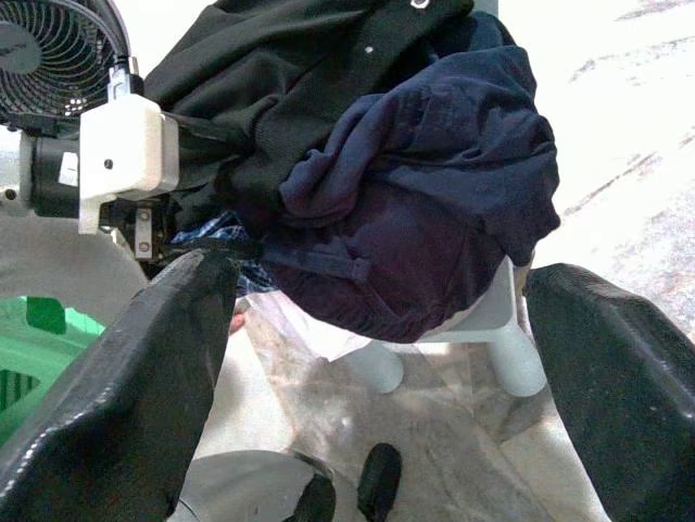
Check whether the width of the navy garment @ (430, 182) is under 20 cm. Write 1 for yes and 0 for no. 1
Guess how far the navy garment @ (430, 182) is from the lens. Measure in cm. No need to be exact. Its depth is about 29 cm.
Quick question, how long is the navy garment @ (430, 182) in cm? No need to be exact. 24 cm or so.
